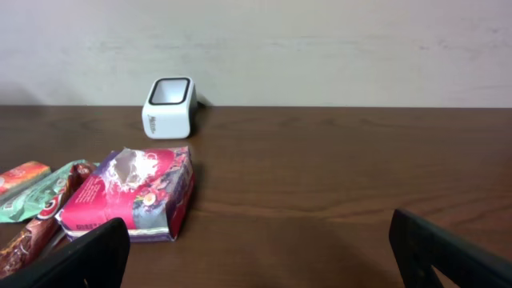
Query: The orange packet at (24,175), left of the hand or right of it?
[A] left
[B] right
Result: [A] left
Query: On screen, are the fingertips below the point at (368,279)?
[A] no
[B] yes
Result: [A] no
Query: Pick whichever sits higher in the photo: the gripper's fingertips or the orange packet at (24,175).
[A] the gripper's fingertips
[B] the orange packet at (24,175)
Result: [B] the orange packet at (24,175)
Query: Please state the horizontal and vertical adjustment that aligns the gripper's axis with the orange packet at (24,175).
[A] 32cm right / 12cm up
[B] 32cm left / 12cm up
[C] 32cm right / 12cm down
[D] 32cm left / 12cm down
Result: [D] 32cm left / 12cm down
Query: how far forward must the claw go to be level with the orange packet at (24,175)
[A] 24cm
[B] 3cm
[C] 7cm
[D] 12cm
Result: [A] 24cm
